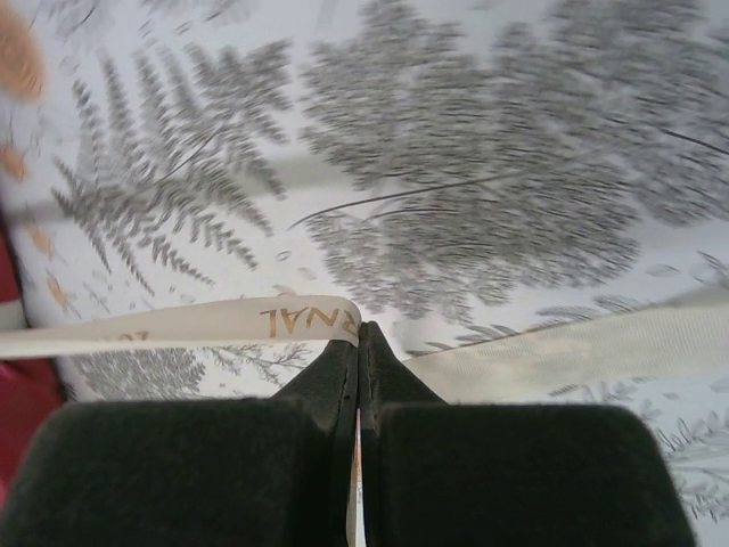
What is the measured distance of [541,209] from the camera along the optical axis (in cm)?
13.6

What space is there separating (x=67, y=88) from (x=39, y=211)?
3.14 inches

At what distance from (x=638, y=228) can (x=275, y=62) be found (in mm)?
124

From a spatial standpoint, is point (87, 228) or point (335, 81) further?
point (87, 228)

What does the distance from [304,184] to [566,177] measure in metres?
0.09

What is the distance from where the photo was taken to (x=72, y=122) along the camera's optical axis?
0.638 feet

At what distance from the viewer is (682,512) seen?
0.03 metres

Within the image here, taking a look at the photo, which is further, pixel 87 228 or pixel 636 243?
pixel 87 228

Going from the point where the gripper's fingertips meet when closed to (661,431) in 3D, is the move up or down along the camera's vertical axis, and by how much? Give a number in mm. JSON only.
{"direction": "down", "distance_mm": 36}

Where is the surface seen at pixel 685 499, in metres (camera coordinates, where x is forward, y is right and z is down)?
(0.163, 0.117, 0.084)

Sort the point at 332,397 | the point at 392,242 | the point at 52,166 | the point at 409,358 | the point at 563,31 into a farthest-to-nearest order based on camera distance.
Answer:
the point at 52,166
the point at 409,358
the point at 392,242
the point at 563,31
the point at 332,397

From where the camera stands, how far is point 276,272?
18.9 cm

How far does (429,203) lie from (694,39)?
7.8 centimetres

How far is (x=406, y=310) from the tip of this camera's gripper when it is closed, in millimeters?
29

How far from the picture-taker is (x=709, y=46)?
0.10 meters

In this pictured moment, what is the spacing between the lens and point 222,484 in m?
0.03

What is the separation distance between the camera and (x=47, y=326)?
28.5cm

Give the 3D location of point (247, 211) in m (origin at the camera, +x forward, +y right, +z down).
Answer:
(0.180, -0.048, -0.024)

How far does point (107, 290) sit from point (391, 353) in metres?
0.20

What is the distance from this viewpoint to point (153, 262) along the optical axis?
217 mm

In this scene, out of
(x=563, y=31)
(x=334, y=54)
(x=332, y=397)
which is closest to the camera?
(x=332, y=397)

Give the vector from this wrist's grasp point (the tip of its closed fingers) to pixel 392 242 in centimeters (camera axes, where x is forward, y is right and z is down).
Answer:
(1.2, 1.1, -3.0)

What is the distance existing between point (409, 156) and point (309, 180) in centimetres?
3.9

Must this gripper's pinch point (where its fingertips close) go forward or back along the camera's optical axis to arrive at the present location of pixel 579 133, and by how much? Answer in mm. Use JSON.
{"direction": "back", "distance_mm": 26}

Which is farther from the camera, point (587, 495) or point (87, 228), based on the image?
point (87, 228)

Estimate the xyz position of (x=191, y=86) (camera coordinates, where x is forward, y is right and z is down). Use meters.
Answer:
(0.163, -0.064, -0.068)

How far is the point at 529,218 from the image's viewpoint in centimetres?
13.9
